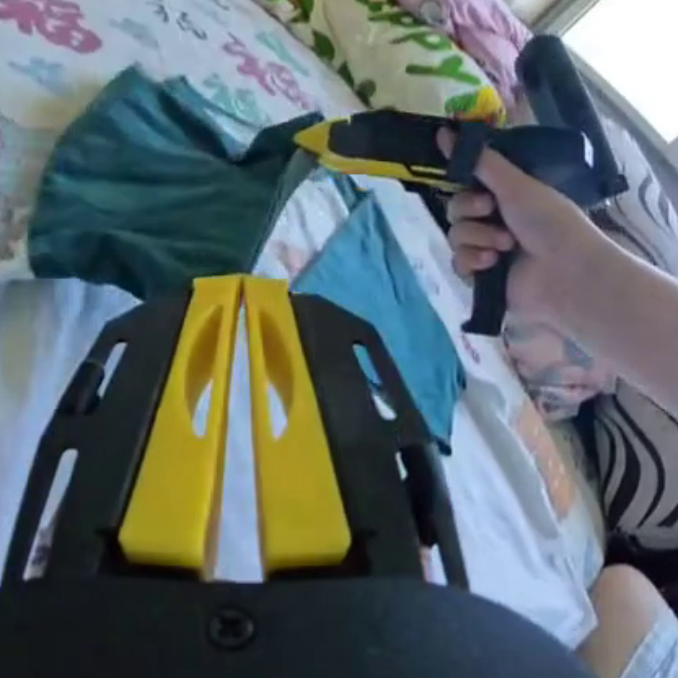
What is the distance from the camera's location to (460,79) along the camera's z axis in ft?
3.516

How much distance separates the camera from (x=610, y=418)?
799mm

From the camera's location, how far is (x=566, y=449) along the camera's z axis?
30.54 inches

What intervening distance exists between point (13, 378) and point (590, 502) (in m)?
0.846

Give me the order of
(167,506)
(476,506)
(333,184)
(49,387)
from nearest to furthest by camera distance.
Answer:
1. (167,506)
2. (49,387)
3. (476,506)
4. (333,184)

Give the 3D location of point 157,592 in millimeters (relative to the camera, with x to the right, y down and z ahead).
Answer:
(-22, 34, 52)

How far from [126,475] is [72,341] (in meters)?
0.184

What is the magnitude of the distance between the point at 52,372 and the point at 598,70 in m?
2.108

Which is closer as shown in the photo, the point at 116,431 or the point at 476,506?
the point at 116,431

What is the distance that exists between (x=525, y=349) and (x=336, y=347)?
0.759 meters

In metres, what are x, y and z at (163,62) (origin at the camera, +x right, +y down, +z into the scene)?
(-0.206, -0.338, 0.463)

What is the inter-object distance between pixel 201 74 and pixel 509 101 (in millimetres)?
1161

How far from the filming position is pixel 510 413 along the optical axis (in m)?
0.637

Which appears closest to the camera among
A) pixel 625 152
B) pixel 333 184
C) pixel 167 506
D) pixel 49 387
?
pixel 167 506

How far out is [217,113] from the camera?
470 mm

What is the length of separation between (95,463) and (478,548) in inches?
15.70

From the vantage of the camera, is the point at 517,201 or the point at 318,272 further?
the point at 318,272

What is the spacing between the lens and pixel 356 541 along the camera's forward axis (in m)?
0.069

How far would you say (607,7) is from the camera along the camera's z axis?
146.7 cm

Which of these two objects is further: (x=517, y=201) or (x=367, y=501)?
(x=517, y=201)

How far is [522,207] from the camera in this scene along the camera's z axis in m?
0.222

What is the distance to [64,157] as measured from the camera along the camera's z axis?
257 millimetres

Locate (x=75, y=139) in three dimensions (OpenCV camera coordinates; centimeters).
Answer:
(-18.9, -14.4, 27.3)
